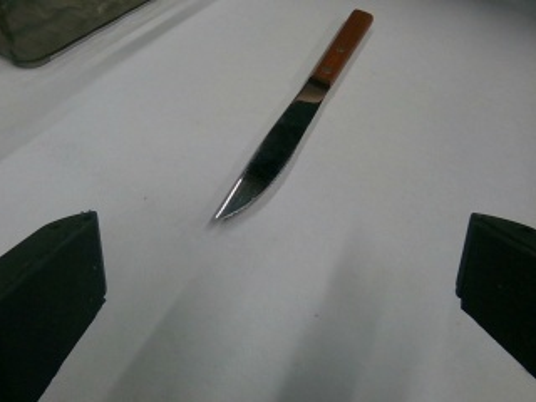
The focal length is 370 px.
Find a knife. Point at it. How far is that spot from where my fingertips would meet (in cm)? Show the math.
Where the fingertips would meet: pixel (278, 224), depth ≈ 11.4 cm
Knife: pixel (278, 146), depth ≈ 17.5 cm
Forward = object depth - fingertip depth = 17.5 - 11.4 = 6.1 cm
Right of the fingertips ≈ 0.5 cm
Down from the fingertips ≈ -3.4 cm
Straight-line distance = sqrt(forward^2 + right^2 + down^2) = sqrt(6.1^2 + 0.5^2 + (-3.4)^2) = 7.0 cm
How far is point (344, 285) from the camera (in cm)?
13.8
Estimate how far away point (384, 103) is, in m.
0.211
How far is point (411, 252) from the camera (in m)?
0.151
